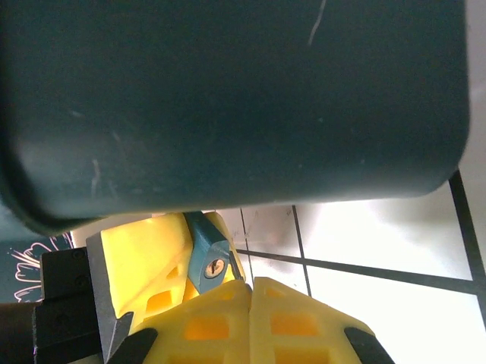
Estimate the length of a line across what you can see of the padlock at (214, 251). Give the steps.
True span ~ 1.4 cm
Edges: (192, 253), (231, 251)
Span in pixels = sqrt((231 - 192)**2 + (253 - 251)**2) = 39 px
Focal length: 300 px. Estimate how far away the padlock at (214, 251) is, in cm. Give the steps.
Distance = focal length * true span / span in pixels = 300 * 1.4 / 39 = 10.8 cm
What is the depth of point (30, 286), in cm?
61.7
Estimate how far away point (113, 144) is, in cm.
3.8
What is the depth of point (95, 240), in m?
0.13
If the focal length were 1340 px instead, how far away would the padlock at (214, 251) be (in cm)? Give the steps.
Distance = focal length * true span / span in pixels = 1340 * 1.4 / 39 = 48.1 cm
